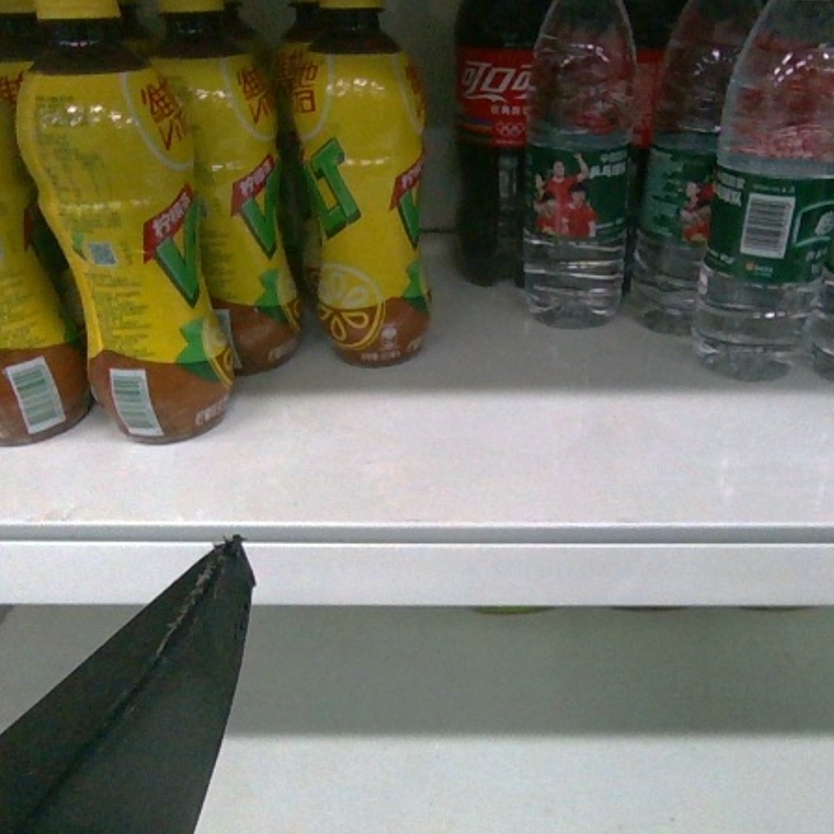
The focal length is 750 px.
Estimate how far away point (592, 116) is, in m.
0.420
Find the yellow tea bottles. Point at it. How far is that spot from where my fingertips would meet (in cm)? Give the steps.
Where the fingertips would meet: at (550, 575), depth ~ 10.0 cm
Yellow tea bottles: at (134, 201), depth ~ 30.8 cm
Ahead = object depth - fingertip depth = 30.8 - 10.0 = 20.8 cm
Right of the fingertips ~ -15.4 cm
Down from the fingertips ~ -10.8 cm
Total distance = sqrt(ahead**2 + right**2 + down**2) = sqrt(20.8**2 + (-15.4)**2 + (-10.8)**2) = 28.0 cm
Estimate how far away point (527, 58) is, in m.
0.450
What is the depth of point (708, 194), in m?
0.426
